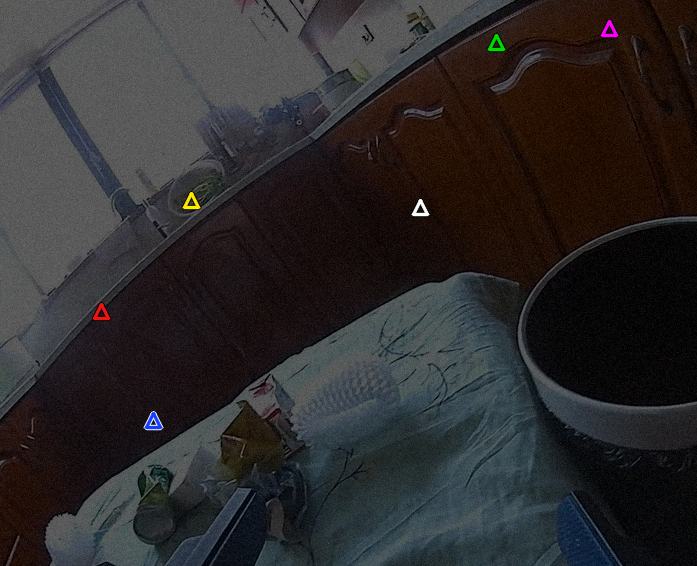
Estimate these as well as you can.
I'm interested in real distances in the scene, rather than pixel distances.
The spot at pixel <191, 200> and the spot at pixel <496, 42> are 158.5 cm apart.
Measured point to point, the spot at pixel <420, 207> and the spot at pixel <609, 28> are 85.6 cm apart.
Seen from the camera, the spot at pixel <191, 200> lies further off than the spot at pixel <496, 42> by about 127.6 cm.
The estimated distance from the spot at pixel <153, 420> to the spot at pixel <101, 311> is 47.1 cm.
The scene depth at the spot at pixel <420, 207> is 126.0 cm.
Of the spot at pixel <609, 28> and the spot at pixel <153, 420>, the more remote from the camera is the spot at pixel <153, 420>.
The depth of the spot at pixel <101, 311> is 144.1 cm.
